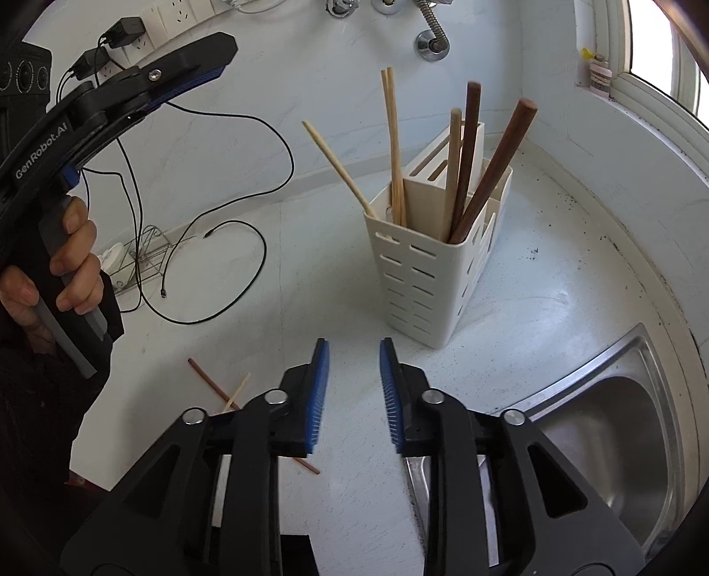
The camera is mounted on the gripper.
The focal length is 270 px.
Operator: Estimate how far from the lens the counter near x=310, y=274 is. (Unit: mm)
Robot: 395 mm
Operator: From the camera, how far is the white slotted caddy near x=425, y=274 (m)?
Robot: 0.197 m
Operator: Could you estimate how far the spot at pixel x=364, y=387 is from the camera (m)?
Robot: 0.282 m
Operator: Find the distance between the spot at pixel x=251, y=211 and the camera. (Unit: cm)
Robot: 53.5 cm
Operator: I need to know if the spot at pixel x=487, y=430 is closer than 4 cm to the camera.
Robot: No
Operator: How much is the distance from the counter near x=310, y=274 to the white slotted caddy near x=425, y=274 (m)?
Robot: 0.229 m
